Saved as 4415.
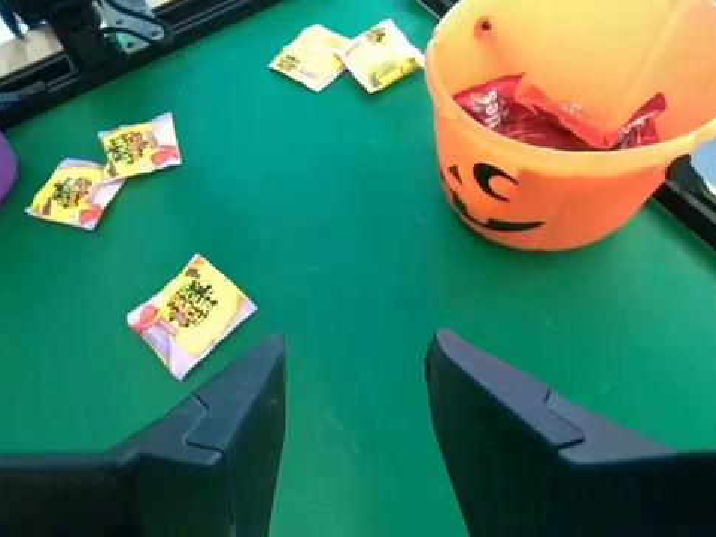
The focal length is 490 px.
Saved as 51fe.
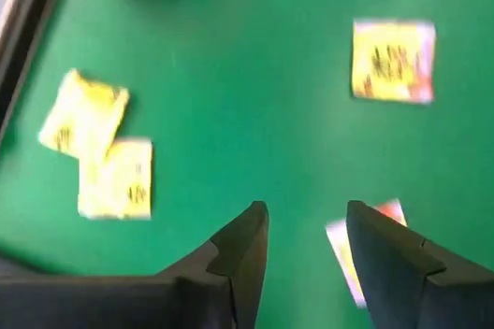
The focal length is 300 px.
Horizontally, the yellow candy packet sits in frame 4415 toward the left.
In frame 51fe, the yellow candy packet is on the left.
